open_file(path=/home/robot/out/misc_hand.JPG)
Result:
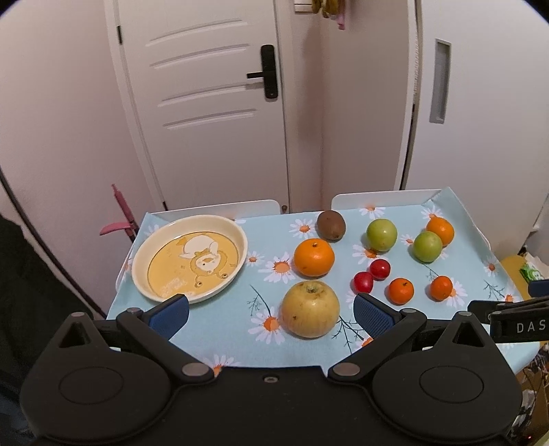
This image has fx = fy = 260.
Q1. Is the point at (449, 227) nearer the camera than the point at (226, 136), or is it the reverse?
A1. point at (449, 227)

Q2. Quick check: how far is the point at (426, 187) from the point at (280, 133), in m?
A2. 0.865

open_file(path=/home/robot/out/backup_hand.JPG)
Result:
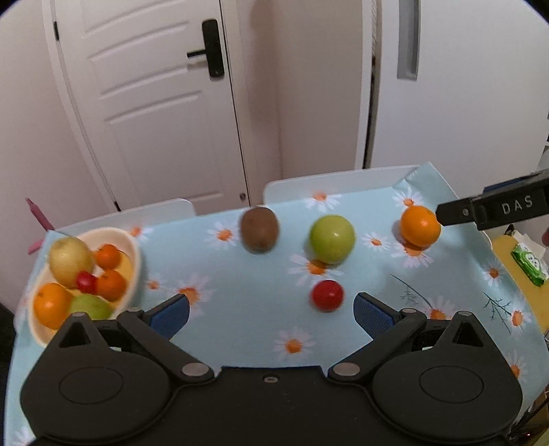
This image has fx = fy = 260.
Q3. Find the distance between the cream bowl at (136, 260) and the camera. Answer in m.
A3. 0.277

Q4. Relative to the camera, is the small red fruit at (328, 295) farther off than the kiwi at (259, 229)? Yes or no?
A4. No.

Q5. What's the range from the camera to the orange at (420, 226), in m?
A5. 0.283

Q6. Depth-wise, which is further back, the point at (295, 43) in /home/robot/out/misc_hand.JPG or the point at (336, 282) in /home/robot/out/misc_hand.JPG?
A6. point at (295, 43) in /home/robot/out/misc_hand.JPG

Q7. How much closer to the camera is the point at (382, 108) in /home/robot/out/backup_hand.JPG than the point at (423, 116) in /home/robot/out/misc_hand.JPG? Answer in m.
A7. 0.076

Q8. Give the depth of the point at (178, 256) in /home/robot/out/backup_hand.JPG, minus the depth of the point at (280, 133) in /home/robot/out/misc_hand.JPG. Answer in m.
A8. -0.921

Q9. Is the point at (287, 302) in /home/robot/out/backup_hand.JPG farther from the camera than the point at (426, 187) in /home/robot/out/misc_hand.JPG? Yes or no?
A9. No.

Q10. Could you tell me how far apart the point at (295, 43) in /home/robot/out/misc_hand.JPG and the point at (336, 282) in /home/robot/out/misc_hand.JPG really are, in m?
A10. 1.119

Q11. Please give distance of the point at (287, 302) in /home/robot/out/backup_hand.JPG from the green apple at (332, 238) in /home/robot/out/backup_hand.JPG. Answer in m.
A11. 0.084

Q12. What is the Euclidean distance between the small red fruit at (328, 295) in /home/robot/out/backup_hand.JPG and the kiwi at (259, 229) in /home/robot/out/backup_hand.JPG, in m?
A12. 0.116

